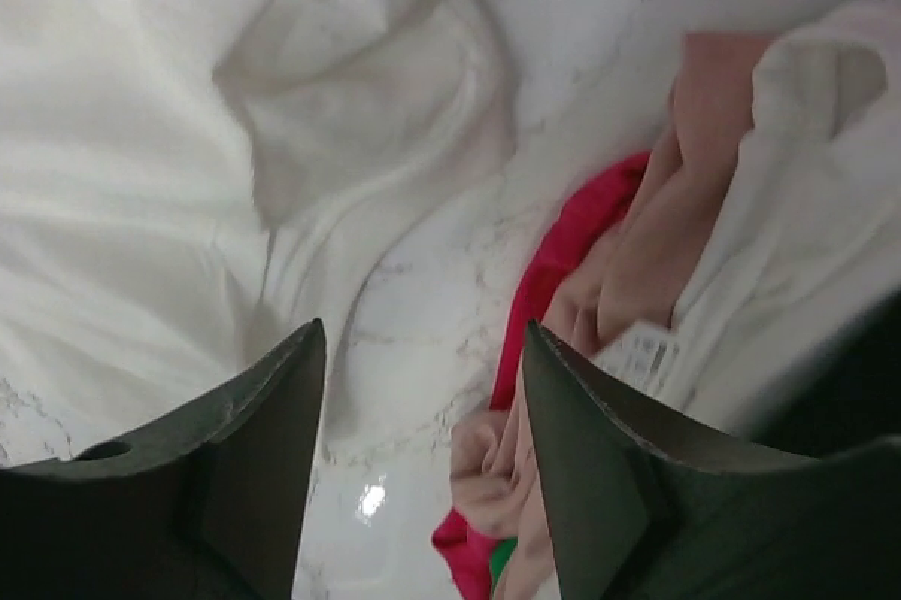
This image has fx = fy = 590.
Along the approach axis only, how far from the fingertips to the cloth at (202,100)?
8.0 cm
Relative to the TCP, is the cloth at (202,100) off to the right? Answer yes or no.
no
